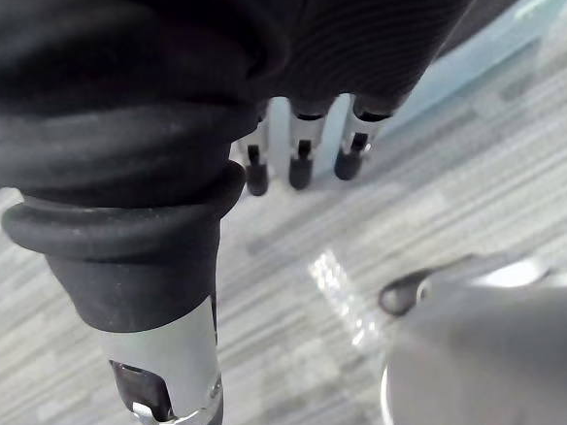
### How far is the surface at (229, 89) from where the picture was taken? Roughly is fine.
2 inches

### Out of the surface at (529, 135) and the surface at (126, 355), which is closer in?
the surface at (126, 355)

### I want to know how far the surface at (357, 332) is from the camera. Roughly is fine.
21 inches

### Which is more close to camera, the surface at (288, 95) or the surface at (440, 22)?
the surface at (440, 22)

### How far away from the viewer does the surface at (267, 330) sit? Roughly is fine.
23 inches

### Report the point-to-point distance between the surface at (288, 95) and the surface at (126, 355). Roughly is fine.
3 inches

